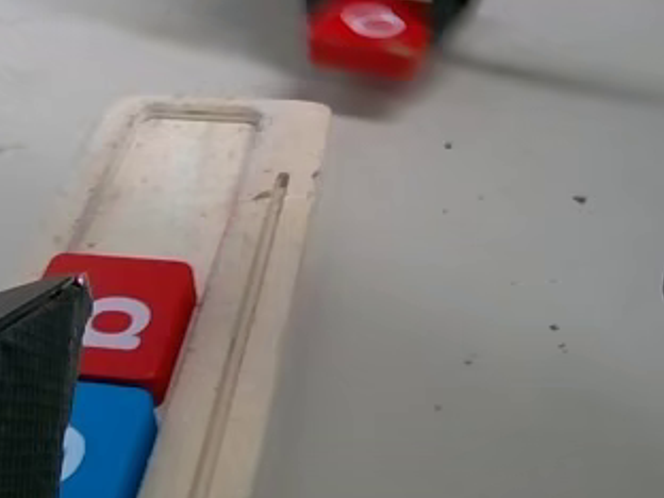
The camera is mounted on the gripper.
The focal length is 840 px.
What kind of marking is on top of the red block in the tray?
A white letter
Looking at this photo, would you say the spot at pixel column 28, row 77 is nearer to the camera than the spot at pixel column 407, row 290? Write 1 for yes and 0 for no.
0
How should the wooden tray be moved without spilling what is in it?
Keep it level and move it slowly so nothing slides out.
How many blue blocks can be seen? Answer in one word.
One
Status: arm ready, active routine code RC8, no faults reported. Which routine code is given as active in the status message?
The active routine code is RC8.
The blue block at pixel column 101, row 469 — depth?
13.3 centimetres
